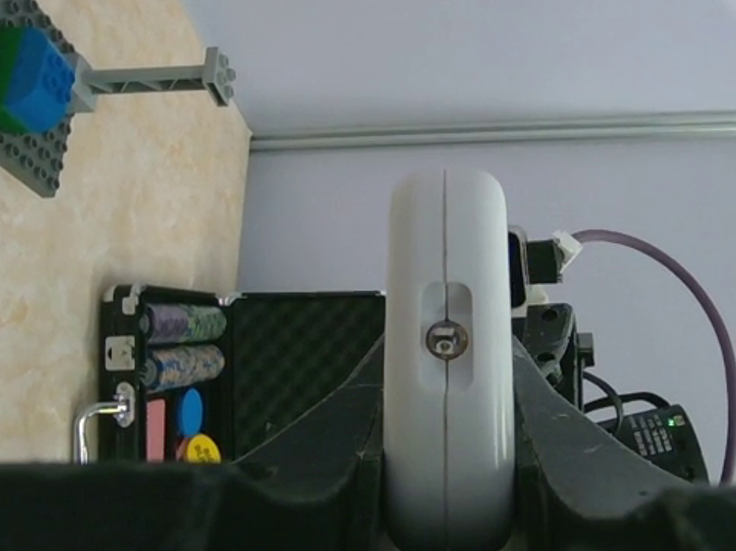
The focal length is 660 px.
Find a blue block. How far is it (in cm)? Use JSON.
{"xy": [40, 86], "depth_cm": 42.7}
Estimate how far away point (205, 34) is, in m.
0.855
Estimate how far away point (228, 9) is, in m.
0.817
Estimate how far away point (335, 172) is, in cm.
107.0
